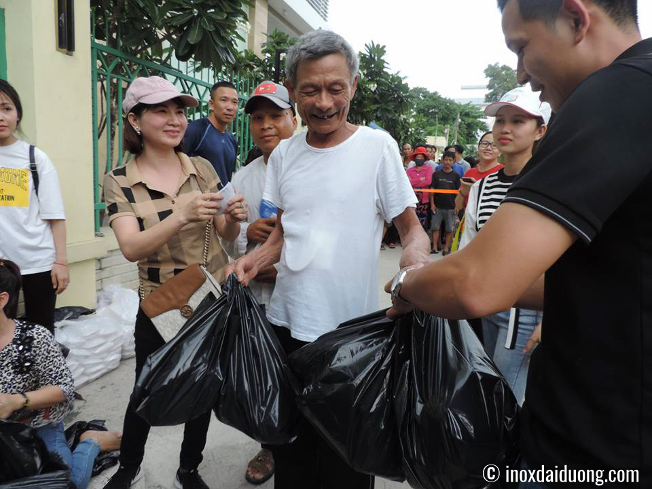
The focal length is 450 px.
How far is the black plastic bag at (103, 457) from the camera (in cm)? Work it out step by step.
Endpoints: (78, 420), (101, 473)
True size ~ 30.0 cm
Size in the image = sqrt((101 - 78)**2 + (473 - 420)**2) = 58 px
Distance = focal length * true size / size in the image = 450 * 30.0 / 58 = 232.8 cm
